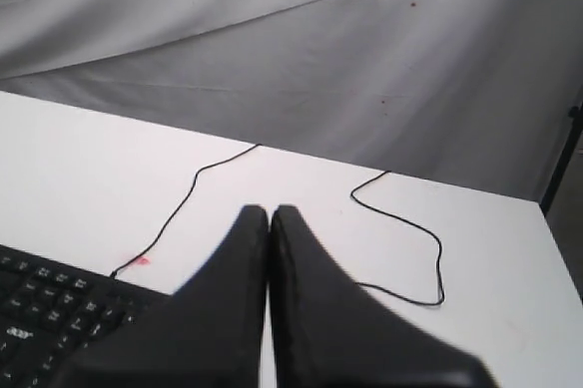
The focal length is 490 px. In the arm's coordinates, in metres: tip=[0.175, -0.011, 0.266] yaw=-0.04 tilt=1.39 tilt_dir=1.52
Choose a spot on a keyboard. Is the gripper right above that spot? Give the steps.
Keyboard: at (22, 310)
Where the gripper would land: below the picture
Error right in the picture ≈ -0.178 m
Error up in the picture ≈ 0.201 m
Picture right, in the arm's axes = (cos(yaw), sin(yaw)) = (cos(-0.04), sin(-0.04)) = (0.999, -0.040)
Picture up, in the arm's axes = (-sin(yaw), cos(yaw)) = (0.040, 0.999)
Move = error right · picture right + error up · picture up = -0.178 · (0.999, -0.040) + 0.201 · (0.040, 0.999) = (-0.170, 0.208) m
Goal = tip + move = (0.175, -0.011) + (-0.170, 0.208) = (0.005, 0.197) m
Distance to move = √((-0.170)² + 0.208²) = 0.269 m
Lined up (within 0.02 m)? 0.269 ≥ 0.02, so no
